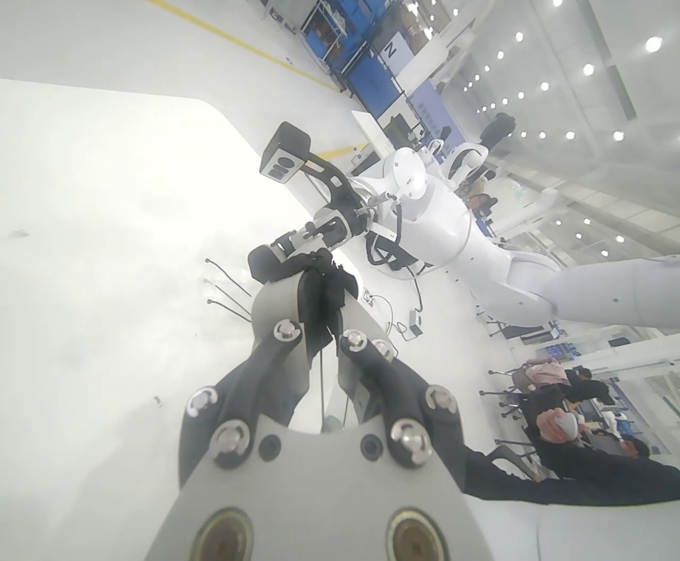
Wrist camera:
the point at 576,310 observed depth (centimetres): 34
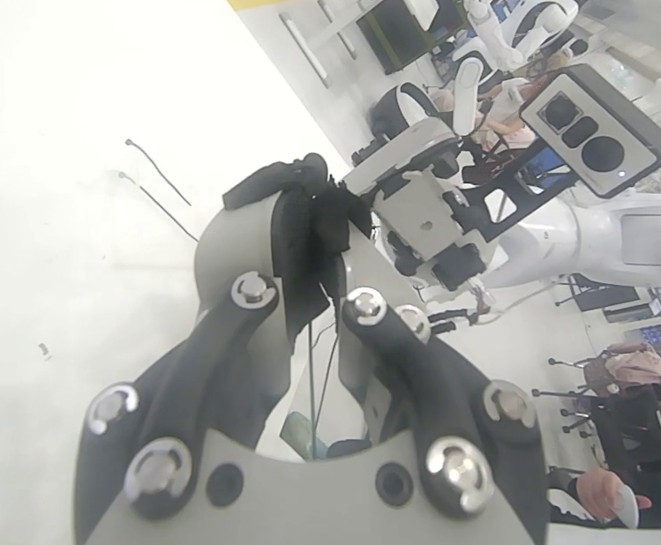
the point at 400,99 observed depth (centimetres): 238
